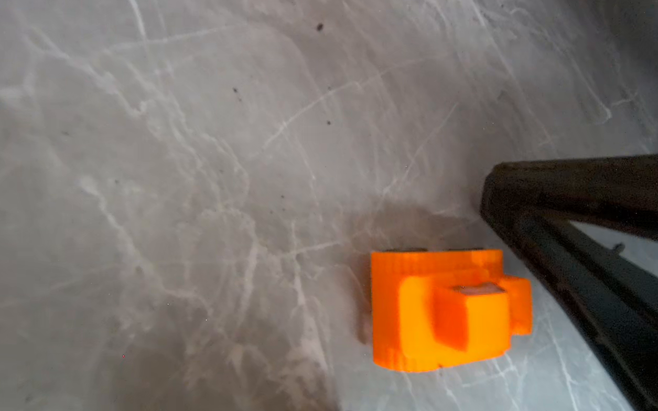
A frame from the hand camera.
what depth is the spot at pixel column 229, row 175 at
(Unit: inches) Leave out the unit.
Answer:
3.7
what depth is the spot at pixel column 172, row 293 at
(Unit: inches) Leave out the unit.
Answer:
3.4
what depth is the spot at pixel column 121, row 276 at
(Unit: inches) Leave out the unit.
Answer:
3.3
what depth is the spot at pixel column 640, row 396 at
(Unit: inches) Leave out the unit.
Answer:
3.2
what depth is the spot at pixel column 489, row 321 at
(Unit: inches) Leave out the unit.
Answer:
3.0
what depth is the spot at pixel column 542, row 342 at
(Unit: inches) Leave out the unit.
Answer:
4.8
